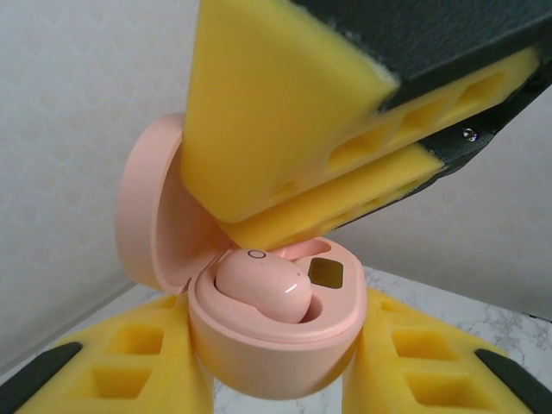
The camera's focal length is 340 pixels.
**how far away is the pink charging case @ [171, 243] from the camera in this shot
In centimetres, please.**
roughly 7.4 cm

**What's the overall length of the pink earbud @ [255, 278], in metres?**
roughly 0.020 m

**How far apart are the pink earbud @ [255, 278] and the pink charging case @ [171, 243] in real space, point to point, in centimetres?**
roughly 2.2 cm

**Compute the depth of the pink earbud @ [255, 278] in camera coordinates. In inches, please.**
roughly 2.6 in

